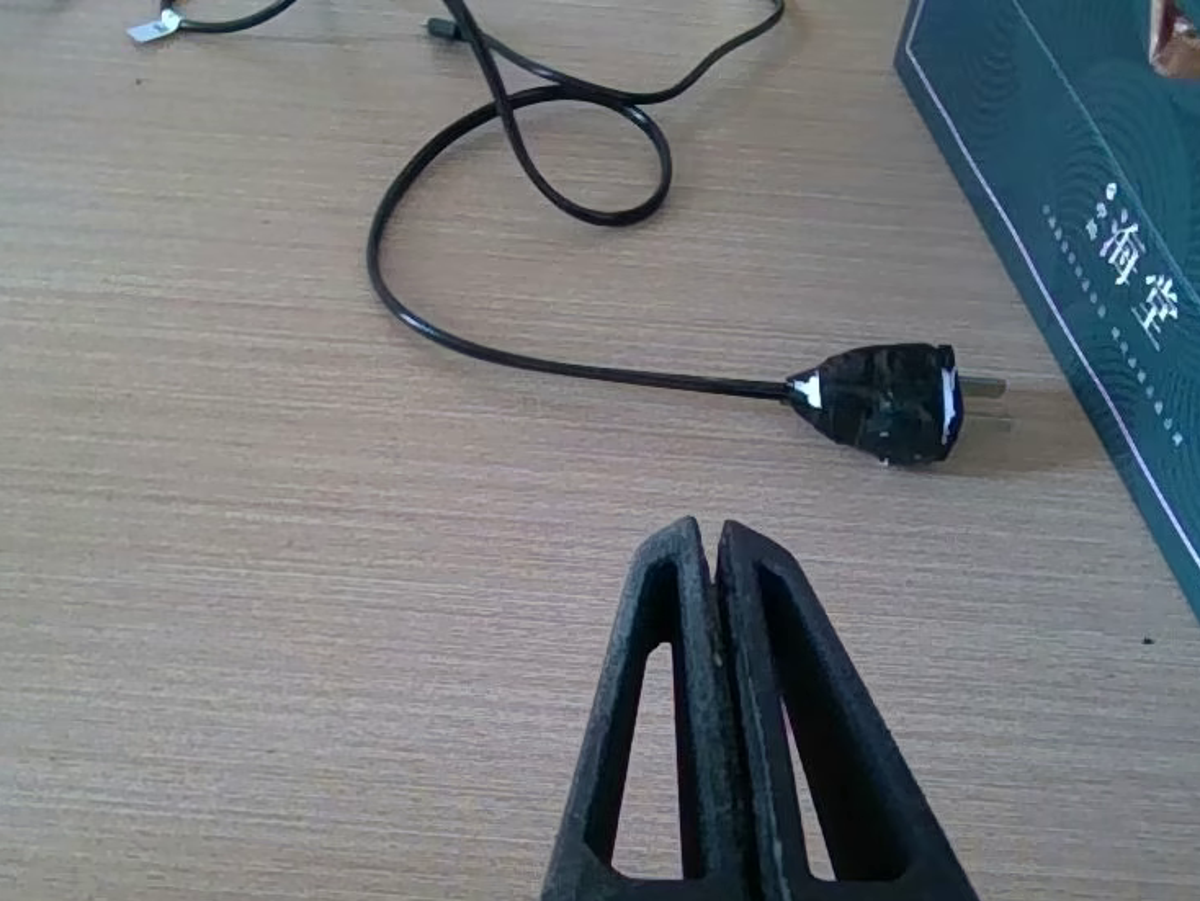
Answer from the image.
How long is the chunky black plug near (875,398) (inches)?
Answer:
1.6 in.
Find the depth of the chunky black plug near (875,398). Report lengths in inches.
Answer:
10.4 in.
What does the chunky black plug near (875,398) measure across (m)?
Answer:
0.028 m.
